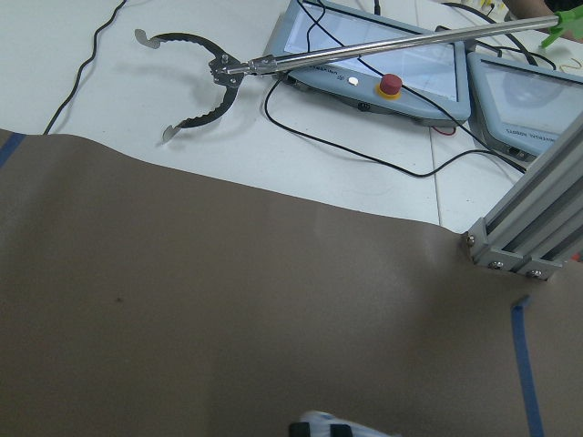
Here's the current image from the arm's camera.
Could you estimate how far the aluminium post at (536, 227) is from the camera (inches)? -> 11.6 inches
Straight-line distance, the aluminium post at (536, 227) to the spot at (145, 338) (inches)? -> 10.7 inches
what is distance between the spot at (541, 94) and the spot at (139, 263)
In inches, please. -> 26.7 inches
Depth reading at the spot at (23, 111) (inches)? -> 18.9 inches
Estimate depth: the spot at (493, 390). In inches, please. -> 11.0 inches
How far from the camera would you say the spot at (374, 243) is (inches)? -> 13.1 inches
Give me the range from the camera to the spot at (160, 127). In inches, please. -> 20.1 inches
